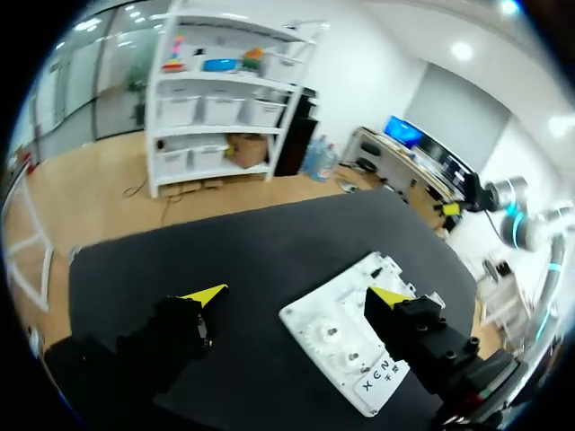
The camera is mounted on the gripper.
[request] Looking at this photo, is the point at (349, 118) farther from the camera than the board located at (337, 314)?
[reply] Yes
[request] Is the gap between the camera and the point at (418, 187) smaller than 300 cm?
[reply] Yes
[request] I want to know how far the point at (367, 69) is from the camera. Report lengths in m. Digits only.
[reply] 1.735
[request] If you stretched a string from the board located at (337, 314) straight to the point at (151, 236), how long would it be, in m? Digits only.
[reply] 0.363
